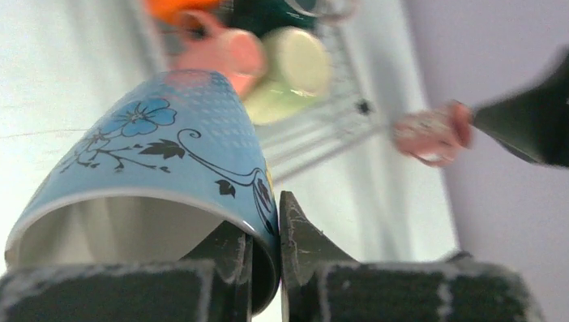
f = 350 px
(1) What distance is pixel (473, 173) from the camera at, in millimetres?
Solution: About 798mm.
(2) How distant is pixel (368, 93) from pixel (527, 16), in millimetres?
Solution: About 361mm.
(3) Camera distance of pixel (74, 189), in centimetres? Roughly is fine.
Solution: About 9cm.
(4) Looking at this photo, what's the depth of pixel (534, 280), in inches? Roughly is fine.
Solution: About 29in.
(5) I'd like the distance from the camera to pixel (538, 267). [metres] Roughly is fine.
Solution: About 0.73m.
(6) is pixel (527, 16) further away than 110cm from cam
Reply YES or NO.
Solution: NO.
